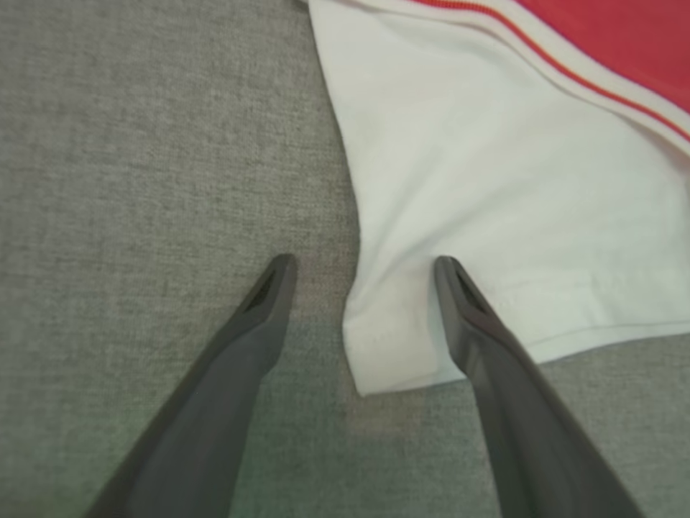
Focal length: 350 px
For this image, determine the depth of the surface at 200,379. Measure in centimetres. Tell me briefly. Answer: The surface at 200,379 sits 6.8 centimetres from the camera.
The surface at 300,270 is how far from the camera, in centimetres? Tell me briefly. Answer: Looking through the camera, the surface at 300,270 is about 9.5 centimetres away.
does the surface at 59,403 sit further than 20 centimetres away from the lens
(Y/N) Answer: N
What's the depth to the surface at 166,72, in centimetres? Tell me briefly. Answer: The distance from the camera to the surface at 166,72 is 9.2 centimetres.
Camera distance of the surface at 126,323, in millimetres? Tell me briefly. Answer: The estimated depth of the surface at 126,323 from the camera is 85 millimetres.
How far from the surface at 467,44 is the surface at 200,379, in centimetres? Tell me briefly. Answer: A string stretched from the surface at 200,379 to the surface at 467,44 would measure 11.9 centimetres.
